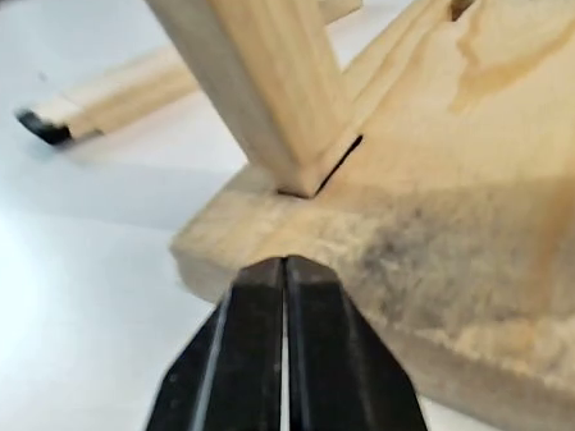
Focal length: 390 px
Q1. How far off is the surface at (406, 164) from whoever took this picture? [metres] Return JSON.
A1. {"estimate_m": 0.133}

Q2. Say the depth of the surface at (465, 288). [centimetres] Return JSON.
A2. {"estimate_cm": 9.3}

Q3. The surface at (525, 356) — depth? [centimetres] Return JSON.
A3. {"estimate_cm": 8.0}

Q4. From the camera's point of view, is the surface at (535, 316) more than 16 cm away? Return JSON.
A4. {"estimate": false}

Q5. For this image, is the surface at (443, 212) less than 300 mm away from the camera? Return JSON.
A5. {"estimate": true}

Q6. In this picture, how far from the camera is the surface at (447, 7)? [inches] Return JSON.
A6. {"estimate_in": 9.1}

